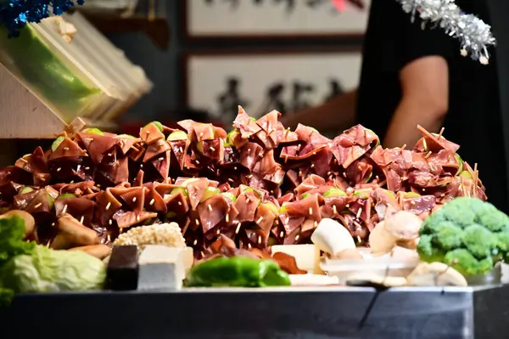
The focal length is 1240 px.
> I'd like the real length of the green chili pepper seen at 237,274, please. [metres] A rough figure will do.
0.1 m
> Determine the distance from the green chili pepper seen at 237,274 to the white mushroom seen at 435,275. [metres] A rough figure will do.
0.2 m
